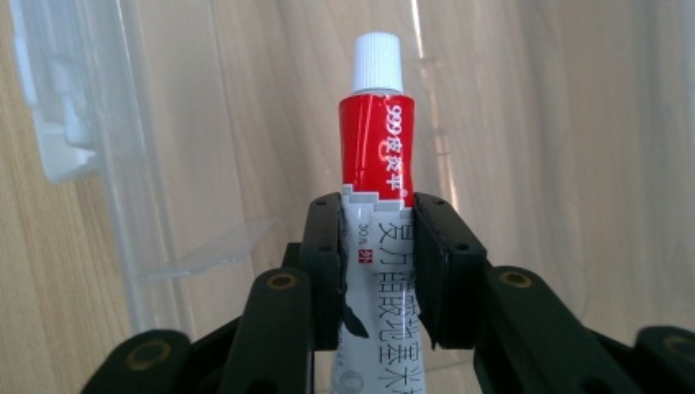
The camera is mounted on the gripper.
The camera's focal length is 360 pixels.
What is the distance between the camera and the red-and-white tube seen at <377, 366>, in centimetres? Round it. The depth is 9 centimetres.
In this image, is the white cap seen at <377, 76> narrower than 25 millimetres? Yes
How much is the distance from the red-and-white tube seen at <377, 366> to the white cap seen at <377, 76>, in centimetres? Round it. I get 8 centimetres.
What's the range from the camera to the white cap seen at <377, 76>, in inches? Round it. It's 4 inches away.
